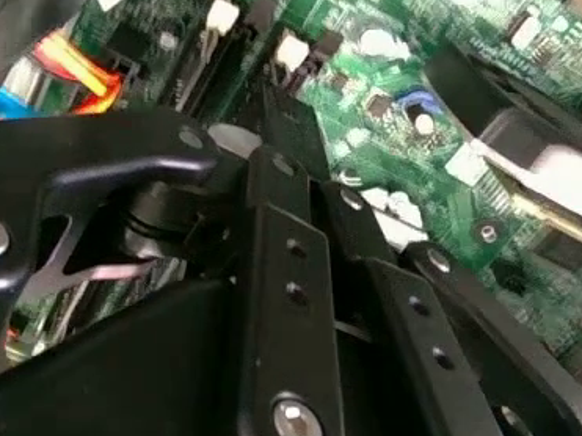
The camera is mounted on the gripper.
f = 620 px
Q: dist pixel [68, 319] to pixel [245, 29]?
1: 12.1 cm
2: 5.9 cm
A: 1
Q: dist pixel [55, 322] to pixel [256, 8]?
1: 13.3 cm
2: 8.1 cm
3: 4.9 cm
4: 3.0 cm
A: 1
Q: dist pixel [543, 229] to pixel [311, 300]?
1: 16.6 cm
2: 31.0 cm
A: 1
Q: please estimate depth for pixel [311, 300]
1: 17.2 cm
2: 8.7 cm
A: 2
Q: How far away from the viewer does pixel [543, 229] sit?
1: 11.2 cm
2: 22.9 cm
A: 2
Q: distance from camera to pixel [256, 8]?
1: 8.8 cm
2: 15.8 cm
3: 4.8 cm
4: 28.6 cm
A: 2
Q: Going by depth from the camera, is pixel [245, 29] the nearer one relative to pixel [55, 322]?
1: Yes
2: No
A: 1
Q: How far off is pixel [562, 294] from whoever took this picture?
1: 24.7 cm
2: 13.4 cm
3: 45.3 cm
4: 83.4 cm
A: 1
